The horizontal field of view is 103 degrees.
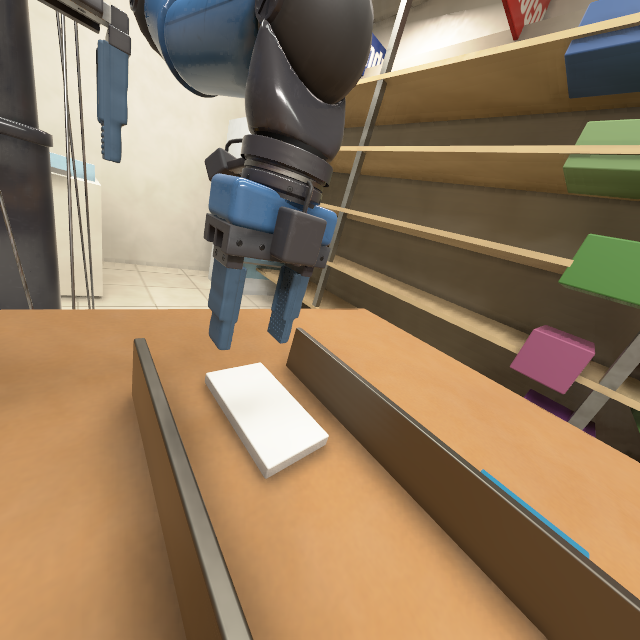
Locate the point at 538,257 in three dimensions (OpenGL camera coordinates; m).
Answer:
(1.019, 0.292, -1.181)

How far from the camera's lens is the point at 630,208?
135.6 centimetres

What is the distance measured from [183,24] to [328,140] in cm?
19.6

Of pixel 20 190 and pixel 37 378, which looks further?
pixel 20 190

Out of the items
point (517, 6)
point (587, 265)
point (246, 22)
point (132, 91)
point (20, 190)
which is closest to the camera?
point (246, 22)

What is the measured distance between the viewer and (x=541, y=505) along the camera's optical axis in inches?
11.57

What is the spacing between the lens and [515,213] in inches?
67.49

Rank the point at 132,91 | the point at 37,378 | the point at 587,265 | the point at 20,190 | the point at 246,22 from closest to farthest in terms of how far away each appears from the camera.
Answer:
the point at 246,22, the point at 37,378, the point at 20,190, the point at 587,265, the point at 132,91

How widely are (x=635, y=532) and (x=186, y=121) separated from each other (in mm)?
3924

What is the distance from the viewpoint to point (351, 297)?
9.142ft

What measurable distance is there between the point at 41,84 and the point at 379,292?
3.387 metres

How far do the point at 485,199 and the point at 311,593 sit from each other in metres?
2.316

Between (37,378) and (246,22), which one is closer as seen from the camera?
(246,22)

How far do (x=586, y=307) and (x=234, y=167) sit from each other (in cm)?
207.0

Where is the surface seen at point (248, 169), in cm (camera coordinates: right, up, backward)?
(-5.0, 10.6, -17.8)

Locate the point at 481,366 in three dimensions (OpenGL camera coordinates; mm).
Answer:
(1207, -347, -1891)

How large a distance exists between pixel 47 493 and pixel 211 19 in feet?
1.203

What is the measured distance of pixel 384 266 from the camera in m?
2.470

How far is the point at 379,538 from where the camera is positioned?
8.32 inches

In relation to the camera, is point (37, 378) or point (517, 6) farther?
point (517, 6)

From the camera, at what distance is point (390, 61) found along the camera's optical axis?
1722 mm

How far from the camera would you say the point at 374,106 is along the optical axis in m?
1.806

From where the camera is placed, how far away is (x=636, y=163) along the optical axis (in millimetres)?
971
